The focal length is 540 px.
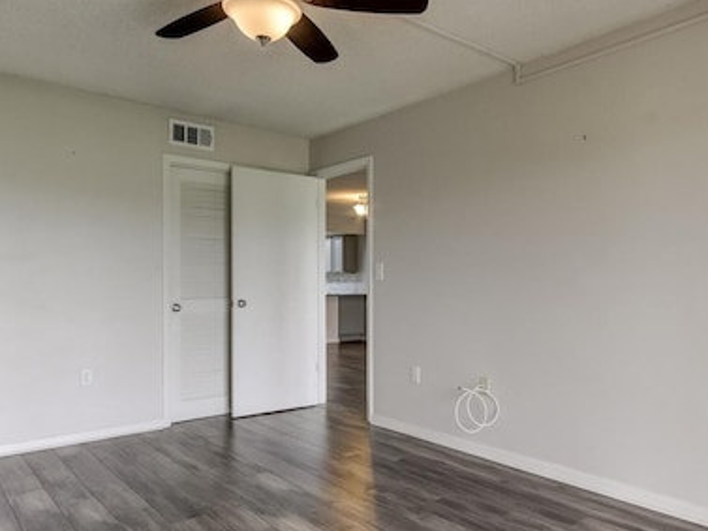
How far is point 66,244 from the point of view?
3.91 metres

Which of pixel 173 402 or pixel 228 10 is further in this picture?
pixel 173 402

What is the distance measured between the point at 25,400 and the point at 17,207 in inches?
49.7

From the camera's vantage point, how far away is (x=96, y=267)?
13.2 feet

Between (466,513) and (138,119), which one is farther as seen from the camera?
(138,119)

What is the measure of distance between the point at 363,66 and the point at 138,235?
2.10 meters

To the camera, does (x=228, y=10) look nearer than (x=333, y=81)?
Yes

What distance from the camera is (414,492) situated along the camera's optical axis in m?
2.87

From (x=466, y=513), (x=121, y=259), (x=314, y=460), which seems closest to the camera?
(x=466, y=513)

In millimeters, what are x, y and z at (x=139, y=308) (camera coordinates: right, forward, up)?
(-1566, 4186, -325)

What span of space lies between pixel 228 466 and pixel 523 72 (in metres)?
2.99

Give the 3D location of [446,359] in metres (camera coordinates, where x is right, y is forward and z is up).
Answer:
(0.65, 3.71, -0.66)

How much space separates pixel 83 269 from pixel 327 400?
233 cm

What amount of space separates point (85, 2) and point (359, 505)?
2769 millimetres

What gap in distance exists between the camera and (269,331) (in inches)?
185

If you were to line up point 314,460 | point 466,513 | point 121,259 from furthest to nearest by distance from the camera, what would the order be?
point 121,259 > point 314,460 > point 466,513

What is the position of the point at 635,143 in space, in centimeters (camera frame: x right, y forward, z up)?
(144, 264, 62)

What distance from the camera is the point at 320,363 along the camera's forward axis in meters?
4.98

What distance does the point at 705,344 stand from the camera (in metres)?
2.36

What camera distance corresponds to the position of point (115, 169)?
412 centimetres

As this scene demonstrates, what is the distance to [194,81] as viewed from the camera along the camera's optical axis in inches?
147

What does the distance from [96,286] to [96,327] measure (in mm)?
292

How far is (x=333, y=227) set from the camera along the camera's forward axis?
30.8ft
